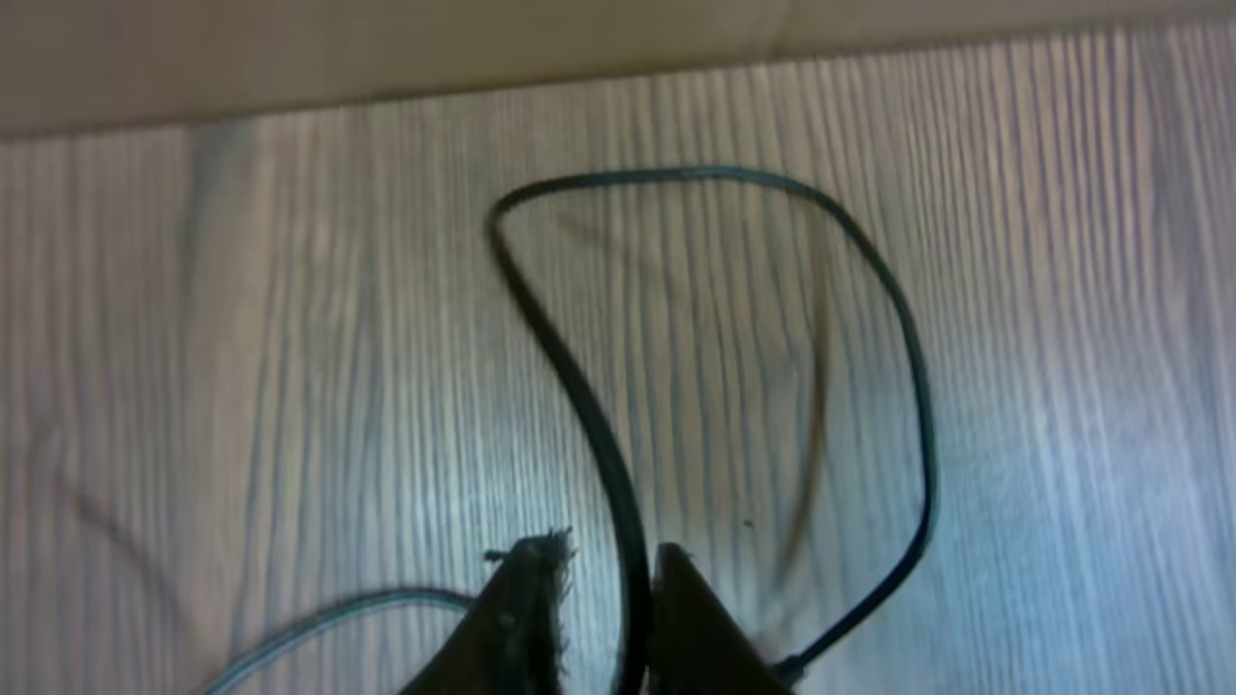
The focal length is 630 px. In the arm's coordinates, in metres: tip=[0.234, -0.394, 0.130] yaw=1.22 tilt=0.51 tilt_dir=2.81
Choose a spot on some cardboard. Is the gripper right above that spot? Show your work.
Cardboard: at (109, 60)
Going straight down, the gripper lands at: (617, 468)
Error right in the image ~ -0.167 m
Error up in the image ~ 0.135 m
Image right, in the arm's axes = (cos(yaw), sin(yaw)) = (cos(1.22), sin(1.22)) = (0.344, 0.939)
Image up, in the arm's axes = (-sin(yaw), cos(yaw)) = (-0.939, 0.344)
Move = error right * image right + error up * image up = -0.167 * (0.344, 0.939) + 0.135 * (-0.939, 0.344) = (-0.184, -0.110) m
Target = tip + move = (0.234, -0.394) + (-0.184, -0.110) = (0.050, -0.504) m
Length of the move = sqrt((-0.184)**2 + (-0.110)**2) = 0.214 m
Lined up (within 0.02 m)? 0.214 >= 0.02, so no
